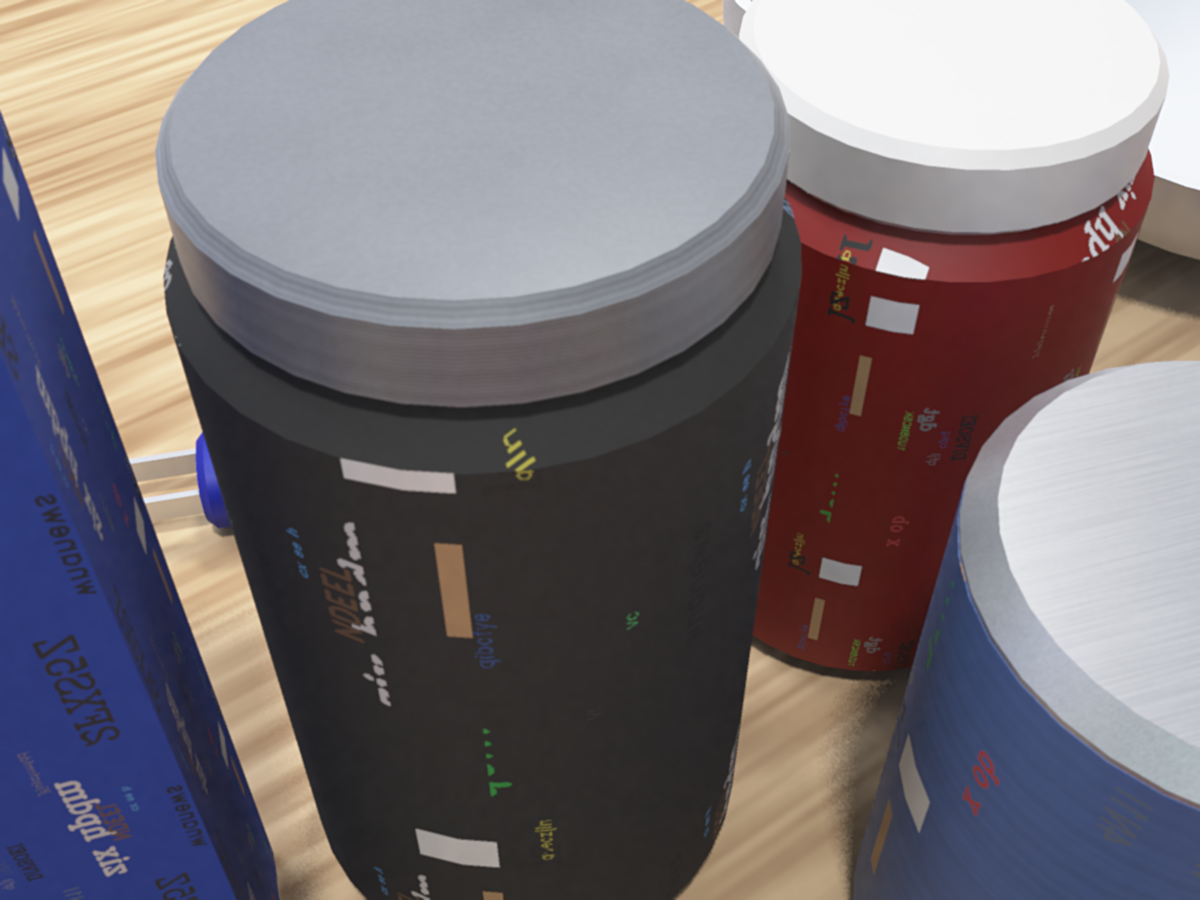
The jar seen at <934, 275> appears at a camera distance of 0.21m.
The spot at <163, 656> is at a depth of 0.17m.
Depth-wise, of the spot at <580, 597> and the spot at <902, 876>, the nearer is the spot at <580, 597>.
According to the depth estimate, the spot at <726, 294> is 0.15m from the camera.
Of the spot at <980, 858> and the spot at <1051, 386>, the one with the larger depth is the spot at <1051, 386>.
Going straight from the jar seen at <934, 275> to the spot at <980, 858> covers 0.08m.
